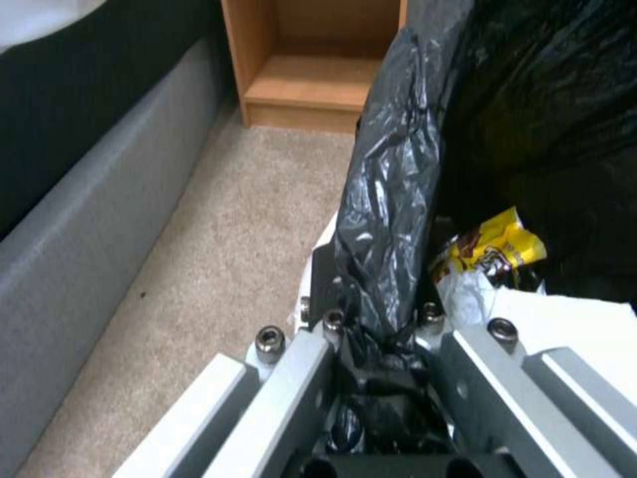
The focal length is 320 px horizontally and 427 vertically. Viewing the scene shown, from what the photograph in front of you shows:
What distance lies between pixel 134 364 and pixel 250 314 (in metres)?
0.183

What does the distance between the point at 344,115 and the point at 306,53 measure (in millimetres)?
229

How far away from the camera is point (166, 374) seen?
0.490 meters

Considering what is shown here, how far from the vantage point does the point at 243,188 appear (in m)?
0.711

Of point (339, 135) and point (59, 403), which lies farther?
point (339, 135)

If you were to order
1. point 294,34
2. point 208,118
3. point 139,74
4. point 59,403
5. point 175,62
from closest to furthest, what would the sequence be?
1. point 59,403
2. point 139,74
3. point 175,62
4. point 208,118
5. point 294,34

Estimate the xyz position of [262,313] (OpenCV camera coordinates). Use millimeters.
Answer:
(-91, 81, 537)

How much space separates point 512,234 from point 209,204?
58.2 centimetres

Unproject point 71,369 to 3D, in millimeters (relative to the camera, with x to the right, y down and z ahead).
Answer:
(-361, 133, 478)

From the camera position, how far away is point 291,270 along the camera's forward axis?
1.908 feet

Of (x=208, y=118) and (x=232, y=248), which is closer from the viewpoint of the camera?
(x=232, y=248)

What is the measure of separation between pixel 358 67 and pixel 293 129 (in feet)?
0.685

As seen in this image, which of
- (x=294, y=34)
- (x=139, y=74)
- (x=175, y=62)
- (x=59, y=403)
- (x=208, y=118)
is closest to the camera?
(x=59, y=403)

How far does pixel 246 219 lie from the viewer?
2.161 ft

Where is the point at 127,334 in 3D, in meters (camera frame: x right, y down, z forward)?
(-0.310, 0.105, 0.532)

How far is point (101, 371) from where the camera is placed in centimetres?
49.9

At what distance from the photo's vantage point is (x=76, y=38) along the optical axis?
427 mm

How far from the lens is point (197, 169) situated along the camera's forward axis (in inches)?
29.72

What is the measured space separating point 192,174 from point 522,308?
696mm

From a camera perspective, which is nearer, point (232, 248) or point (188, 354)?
point (188, 354)

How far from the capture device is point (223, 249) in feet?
2.031

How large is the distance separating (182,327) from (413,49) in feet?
1.670

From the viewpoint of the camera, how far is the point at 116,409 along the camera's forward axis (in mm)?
466
